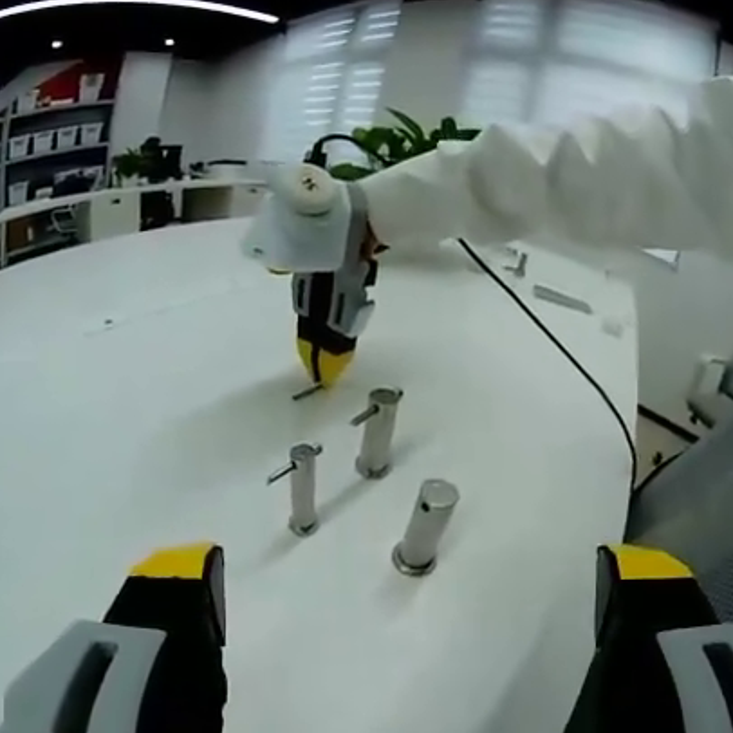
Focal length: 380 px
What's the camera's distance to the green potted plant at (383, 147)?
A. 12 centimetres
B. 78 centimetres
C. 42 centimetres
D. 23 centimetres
B
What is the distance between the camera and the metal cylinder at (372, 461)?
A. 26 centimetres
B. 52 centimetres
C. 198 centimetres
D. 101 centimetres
A
